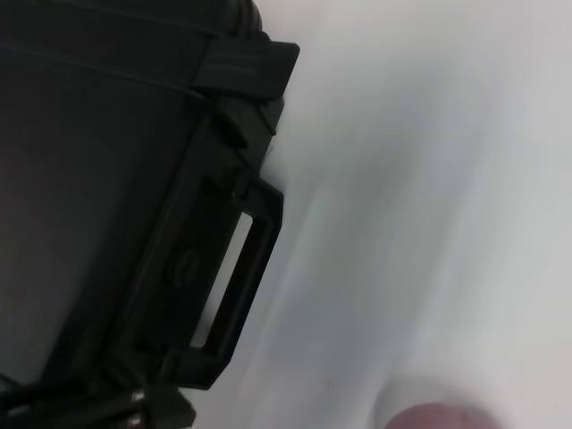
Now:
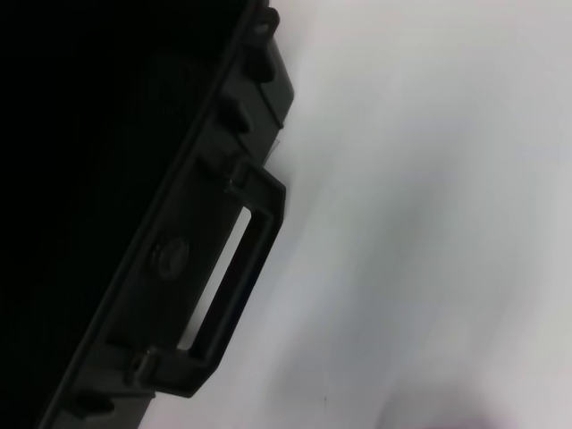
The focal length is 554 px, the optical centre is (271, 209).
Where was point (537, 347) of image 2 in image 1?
[516, 326]
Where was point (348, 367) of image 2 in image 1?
[347, 353]
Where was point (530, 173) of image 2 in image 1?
[504, 169]
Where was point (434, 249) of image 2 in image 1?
[421, 243]
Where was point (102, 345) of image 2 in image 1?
[130, 352]
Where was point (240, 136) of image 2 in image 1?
[240, 151]
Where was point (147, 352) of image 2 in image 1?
[167, 354]
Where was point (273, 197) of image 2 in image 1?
[273, 205]
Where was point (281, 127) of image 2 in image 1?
[274, 134]
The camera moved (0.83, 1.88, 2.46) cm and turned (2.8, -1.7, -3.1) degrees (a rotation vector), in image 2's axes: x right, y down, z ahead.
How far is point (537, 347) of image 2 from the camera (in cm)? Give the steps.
Match in image 1: (516, 326)
Lens distortion: small
With the camera's turn undone = (516, 326) rotated by (-2.8, 1.7, 3.1) degrees = (531, 370)
Disparity in y = 370 − 347 = 23 px
Pixels from centre = 370 − 209 = 161 px
Depth = (focal length × move down − pixels from centre × move ahead) / disparity = (554 × 1.88 − 161 × 2.46) / 23 = (1041.52 − 396.06) / 23 = 645.46 / 23 = 28.1 cm
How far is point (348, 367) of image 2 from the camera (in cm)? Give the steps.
Match in image 1: (347, 353)
Lens distortion: small
With the camera's turn undone = (347, 353) rotated by (-2.8, 1.7, 3.1) degrees = (356, 387)
Disparity in y = 387 − 367 = 20 px
Pixels from centre = 387 − 209 = 178 px
Depth = (focal length × move down − pixels from centre × move ahead) / disparity = (554 × 1.88 − 178 × 2.46) / 20 = (1041.52 − 437.88) / 20 = 603.64 / 20 = 30.2 cm
